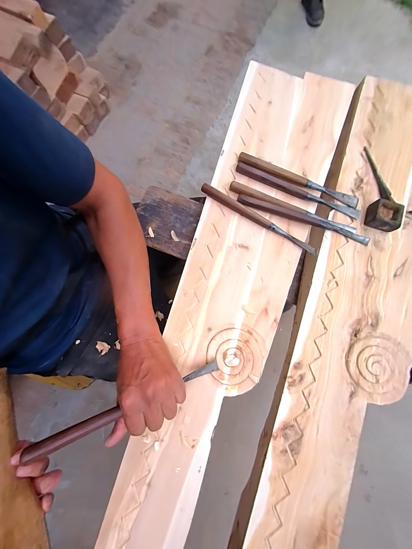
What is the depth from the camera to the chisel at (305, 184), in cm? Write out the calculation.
Edge pixels: (239, 156), (358, 204)
Physical size across the view ≈ 26.0 cm
Size in the image = √((358 - 239)² + (204 - 156)²) = 128 px
Focal length ≈ 190 px
Depth = focal length × physical size / size in the image = 190 × 26.0 / 128 = 38.6 cm
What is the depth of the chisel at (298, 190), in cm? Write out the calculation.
Edge pixels: (236, 166), (358, 217)
Physical size across the view ≈ 26.1 cm
Size in the image = √((358 - 236)² + (217 - 166)²) = 132 px
Depth = focal length × physical size / size in the image = 190 × 26.1 / 132 = 37.6 cm
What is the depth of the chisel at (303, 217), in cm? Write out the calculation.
Edge pixels: (239, 197), (369, 240)
Physical size across the view ≈ 26.4 cm
Size in the image = √((369 - 239)² + (240 - 197)²) = 137 px
Depth = focal length × physical size / size in the image = 190 × 26.4 / 137 = 36.6 cm
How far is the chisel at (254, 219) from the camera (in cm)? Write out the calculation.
Edge pixels: (202, 186), (316, 253)
Physical size across the view ≈ 25.7 cm
Size in the image = √((316 - 202)² + (253 - 186)²) = 132 px
Depth = focal length × physical size / size in the image = 190 × 25.7 / 132 = 37.0 cm
